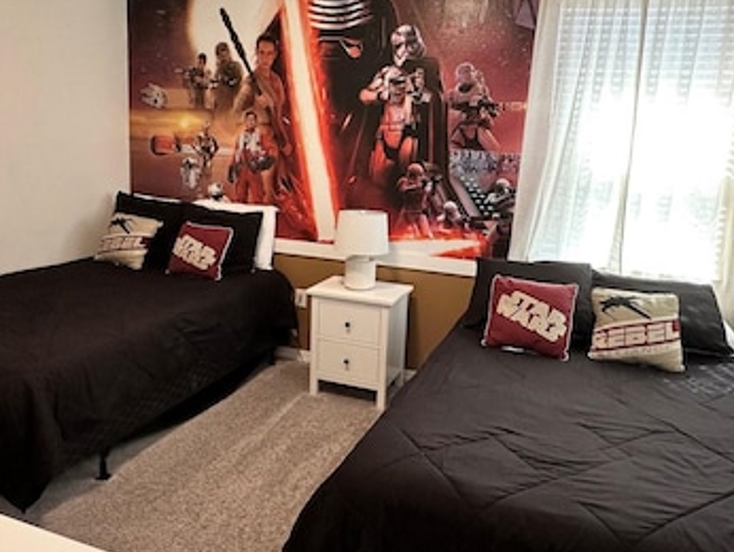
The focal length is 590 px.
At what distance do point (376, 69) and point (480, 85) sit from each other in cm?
58

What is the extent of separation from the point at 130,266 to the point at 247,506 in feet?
5.43

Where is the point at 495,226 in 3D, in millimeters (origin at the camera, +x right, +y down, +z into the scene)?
(679, -268, 3008)

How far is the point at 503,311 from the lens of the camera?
98.9 inches

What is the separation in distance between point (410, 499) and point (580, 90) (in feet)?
6.70

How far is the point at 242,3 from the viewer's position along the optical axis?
130 inches

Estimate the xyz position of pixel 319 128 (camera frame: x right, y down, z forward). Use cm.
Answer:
(-26, -84, 328)

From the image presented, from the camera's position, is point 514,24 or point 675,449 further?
point 514,24

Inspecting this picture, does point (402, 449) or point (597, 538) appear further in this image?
point (402, 449)

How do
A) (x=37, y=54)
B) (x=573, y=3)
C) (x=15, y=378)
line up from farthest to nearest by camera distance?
(x=37, y=54)
(x=573, y=3)
(x=15, y=378)

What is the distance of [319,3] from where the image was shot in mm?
3139

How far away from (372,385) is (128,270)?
1.48 metres

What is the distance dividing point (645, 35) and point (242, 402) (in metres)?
2.62

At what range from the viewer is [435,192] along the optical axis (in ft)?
10.1

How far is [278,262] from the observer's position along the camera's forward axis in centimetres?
356

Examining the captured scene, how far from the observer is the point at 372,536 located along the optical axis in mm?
1538

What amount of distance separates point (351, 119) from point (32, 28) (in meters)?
1.72

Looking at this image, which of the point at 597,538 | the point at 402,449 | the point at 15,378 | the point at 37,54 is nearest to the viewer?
the point at 597,538

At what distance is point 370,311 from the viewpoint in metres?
2.96

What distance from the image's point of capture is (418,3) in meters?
2.92

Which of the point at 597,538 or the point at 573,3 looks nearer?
the point at 597,538

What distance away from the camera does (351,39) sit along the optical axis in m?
3.10

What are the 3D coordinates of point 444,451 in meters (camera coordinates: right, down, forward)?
(0.22, 0.48, 1.68)
